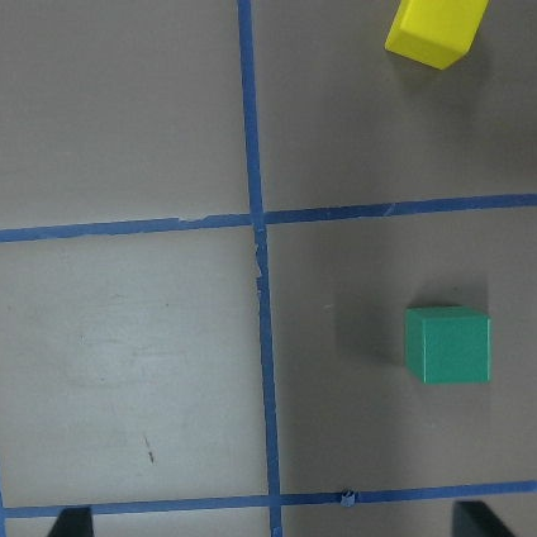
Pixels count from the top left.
> Does the green block located at x=448, y=338 stretch wider than 0.05 meters?
Yes.
> Estimate the distance between the camera and the green block located at x=448, y=338. Use a full sentence.
The distance between the camera and the green block located at x=448, y=338 comes out to 0.428 meters.
> What's the length of the vector from the green block located at x=448, y=338 to the yellow block located at x=431, y=32? Use a full sentence.
A straight line from the green block located at x=448, y=338 to the yellow block located at x=431, y=32 would be 0.213 meters long.
